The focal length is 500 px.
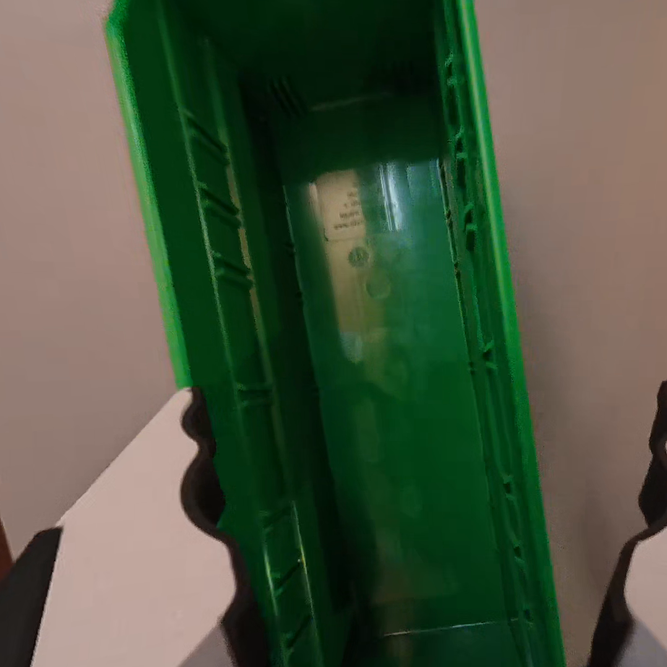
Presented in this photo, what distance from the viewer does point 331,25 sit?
221 millimetres

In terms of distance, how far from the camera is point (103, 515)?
90 mm

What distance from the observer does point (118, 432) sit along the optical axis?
1.128 ft

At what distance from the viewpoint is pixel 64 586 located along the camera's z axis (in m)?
0.076

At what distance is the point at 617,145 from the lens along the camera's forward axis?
0.279 meters

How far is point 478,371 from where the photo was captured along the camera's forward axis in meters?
0.208

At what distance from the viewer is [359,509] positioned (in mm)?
240

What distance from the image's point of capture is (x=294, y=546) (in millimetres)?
197

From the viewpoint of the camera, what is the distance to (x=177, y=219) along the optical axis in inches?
7.06

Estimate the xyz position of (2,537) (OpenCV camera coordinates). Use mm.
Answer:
(-211, 142, 359)
